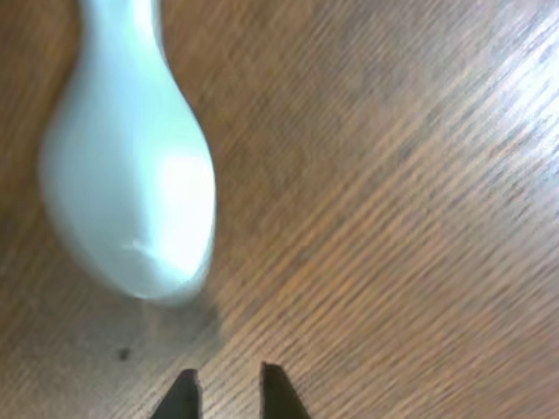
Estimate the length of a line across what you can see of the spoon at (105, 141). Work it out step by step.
Actual size ~ 3.3 cm
Opposite edges: (45, 141), (204, 141)
Size in the image = 204 - 45 = 159 px
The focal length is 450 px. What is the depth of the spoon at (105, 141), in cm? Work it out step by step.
Distance from the camera = focal length * actual size / size in the image = 450 * 3.3 / 159 = 9.3 cm
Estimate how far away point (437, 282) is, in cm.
10.2
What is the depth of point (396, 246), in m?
0.098
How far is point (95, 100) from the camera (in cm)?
8.7
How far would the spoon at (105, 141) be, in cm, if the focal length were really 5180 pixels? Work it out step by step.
Distance from the camera = focal length * actual size / size in the image = 5180 * 3.3 / 159 = 107.5 cm
